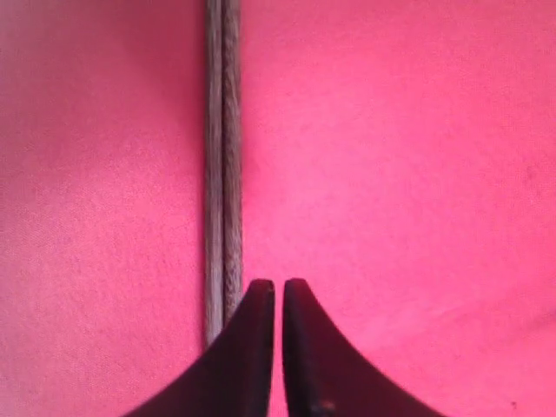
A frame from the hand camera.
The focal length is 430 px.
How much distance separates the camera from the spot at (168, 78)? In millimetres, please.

Close to 148 mm.

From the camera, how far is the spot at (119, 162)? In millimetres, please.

Maybe 152 mm.

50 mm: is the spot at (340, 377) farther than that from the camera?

Yes

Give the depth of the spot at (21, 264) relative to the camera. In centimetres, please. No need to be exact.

About 16 cm.

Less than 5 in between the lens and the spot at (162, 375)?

No

